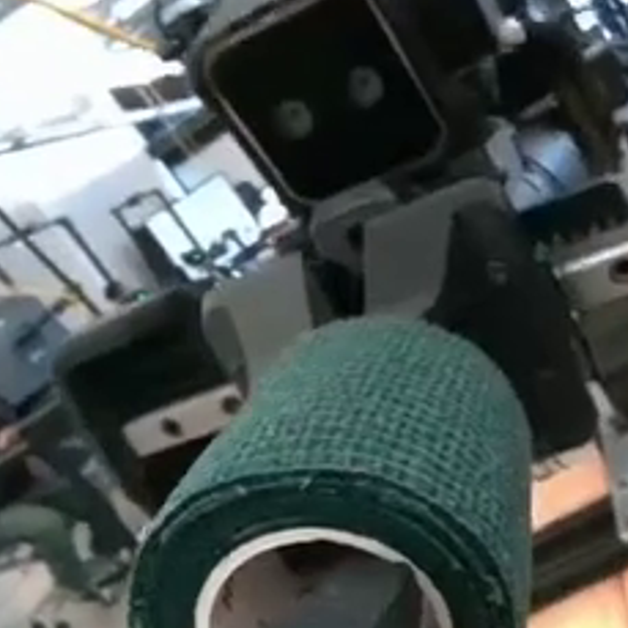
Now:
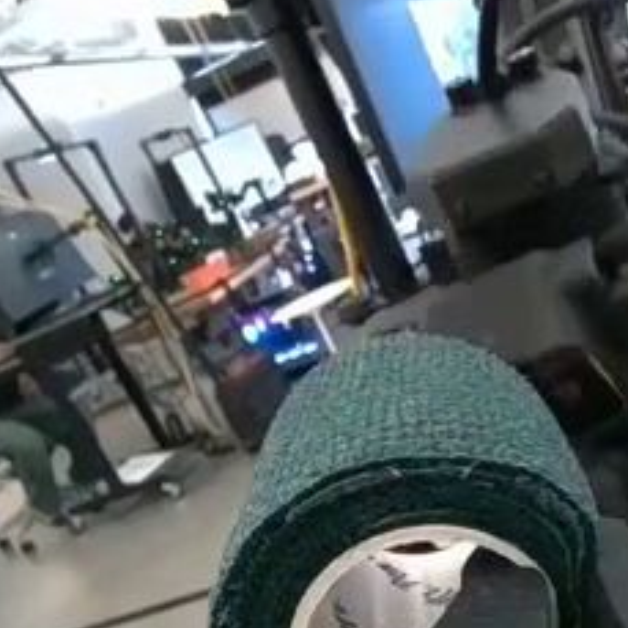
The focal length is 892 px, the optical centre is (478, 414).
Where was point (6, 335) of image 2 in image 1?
[10, 420]
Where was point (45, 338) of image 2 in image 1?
[47, 418]
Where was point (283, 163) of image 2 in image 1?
[256, 209]
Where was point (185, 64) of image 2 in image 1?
[144, 128]
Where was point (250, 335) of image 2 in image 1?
hidden
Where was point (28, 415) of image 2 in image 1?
[43, 496]
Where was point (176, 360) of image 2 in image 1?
hidden
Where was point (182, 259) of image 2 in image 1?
hidden
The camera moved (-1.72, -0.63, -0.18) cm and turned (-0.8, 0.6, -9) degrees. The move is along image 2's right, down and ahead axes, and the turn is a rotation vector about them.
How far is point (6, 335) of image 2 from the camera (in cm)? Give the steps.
In image 1: (10, 420)
Lens distortion: small
With the camera's turn undone = (10, 420) rotated by (0.8, -0.6, 9) degrees = (4, 333)
Shift in x = 4 - 6 = -2 px, too small to triangulate
Estimated depth ≈ 409.1 cm
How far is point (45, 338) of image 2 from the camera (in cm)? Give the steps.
In image 1: (47, 418)
Lens distortion: small
With the camera's turn undone = (47, 418) rotated by (0.8, -0.6, 9) degrees = (41, 337)
Shift in x = 41 - 45 = -4 px, too small to triangulate
Estimated depth ≈ 410.6 cm
